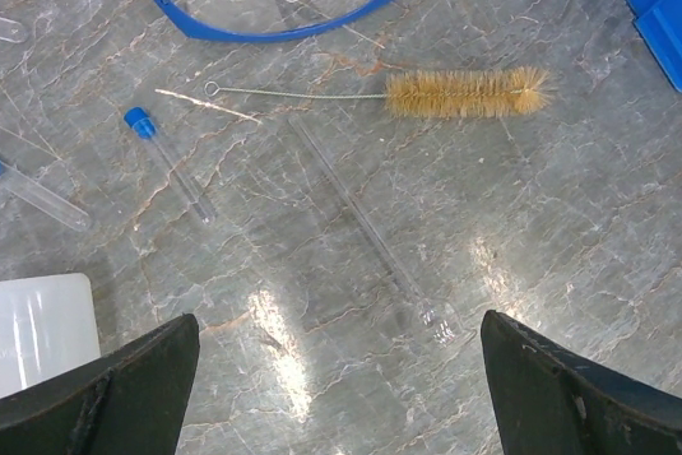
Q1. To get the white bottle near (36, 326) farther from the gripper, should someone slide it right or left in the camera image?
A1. Left.

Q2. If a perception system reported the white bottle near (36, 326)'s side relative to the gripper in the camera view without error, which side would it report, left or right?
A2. Left.

